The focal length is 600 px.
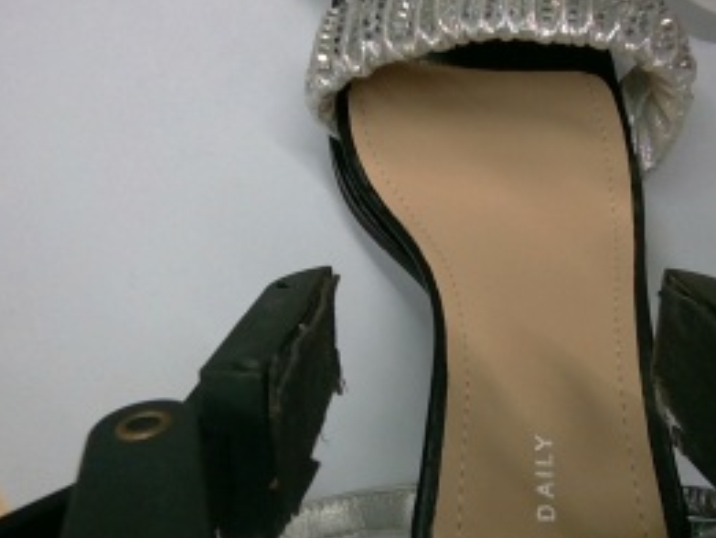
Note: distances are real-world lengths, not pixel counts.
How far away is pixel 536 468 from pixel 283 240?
97 mm

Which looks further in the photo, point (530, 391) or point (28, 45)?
point (28, 45)

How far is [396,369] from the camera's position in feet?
0.529

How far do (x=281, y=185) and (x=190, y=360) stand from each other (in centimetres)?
5.6

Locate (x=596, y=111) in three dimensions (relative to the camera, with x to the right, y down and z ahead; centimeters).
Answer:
(6.5, -4.3, 15.6)

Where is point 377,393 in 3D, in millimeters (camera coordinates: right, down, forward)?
(6, 33, 160)

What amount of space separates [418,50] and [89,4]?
13.0 centimetres

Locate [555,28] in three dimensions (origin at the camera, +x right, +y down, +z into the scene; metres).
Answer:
(0.044, -0.054, 0.129)

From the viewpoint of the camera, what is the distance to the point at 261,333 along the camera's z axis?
79 millimetres

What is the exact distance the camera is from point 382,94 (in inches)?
6.67

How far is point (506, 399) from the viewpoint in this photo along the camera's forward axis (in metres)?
0.123

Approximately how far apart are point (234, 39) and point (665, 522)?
18.4 centimetres

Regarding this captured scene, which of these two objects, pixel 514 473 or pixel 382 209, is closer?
pixel 514 473

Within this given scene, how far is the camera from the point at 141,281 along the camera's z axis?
0.181 m

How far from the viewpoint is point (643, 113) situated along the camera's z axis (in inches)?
5.97

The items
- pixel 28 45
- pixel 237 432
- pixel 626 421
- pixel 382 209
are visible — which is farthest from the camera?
pixel 28 45

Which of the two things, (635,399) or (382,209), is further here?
(382,209)

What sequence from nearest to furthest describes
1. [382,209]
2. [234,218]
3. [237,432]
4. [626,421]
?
[237,432], [626,421], [382,209], [234,218]

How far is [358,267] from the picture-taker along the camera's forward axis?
0.563ft

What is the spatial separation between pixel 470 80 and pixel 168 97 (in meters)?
0.096

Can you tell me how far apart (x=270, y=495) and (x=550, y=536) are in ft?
0.203

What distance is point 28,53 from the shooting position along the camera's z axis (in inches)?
8.34

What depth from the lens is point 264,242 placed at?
178 millimetres
